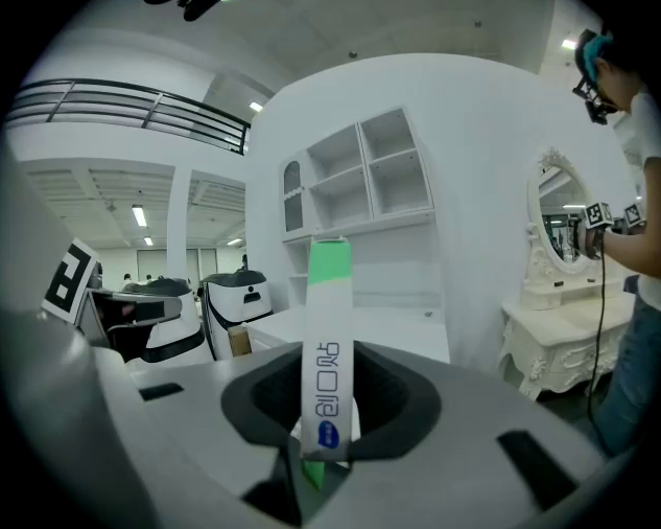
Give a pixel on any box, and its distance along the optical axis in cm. column 326, row 351, 8cm
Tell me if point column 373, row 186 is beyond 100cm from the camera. no
